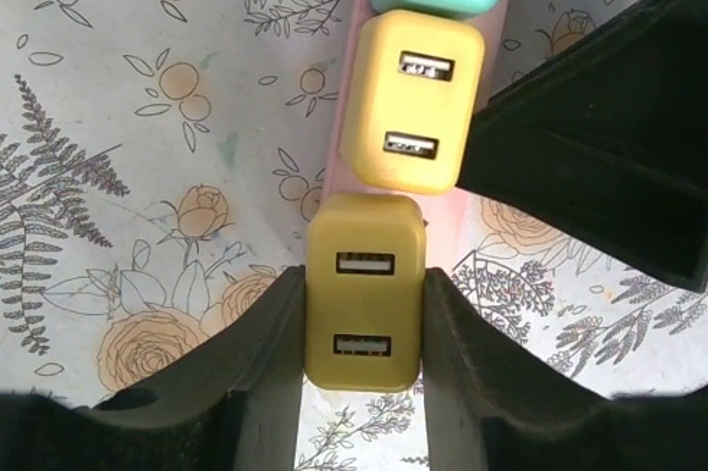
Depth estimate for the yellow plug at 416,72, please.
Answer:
Roughly 5.4 inches
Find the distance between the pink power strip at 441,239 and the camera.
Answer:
Roughly 7.6 inches
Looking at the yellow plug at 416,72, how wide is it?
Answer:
Roughly 1.1 inches
